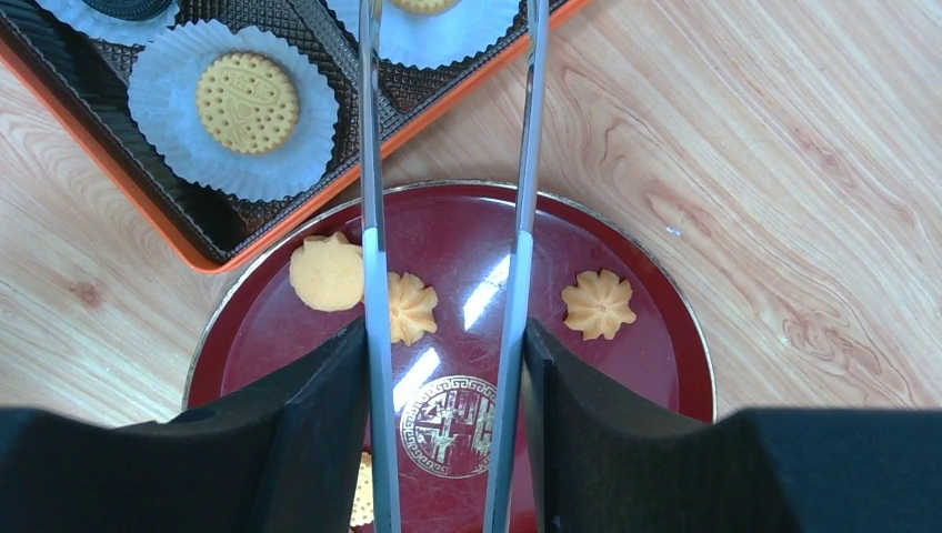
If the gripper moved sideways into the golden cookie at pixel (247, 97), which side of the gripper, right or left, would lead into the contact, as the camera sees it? Left.
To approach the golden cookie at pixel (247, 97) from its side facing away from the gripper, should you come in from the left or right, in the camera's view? Left.
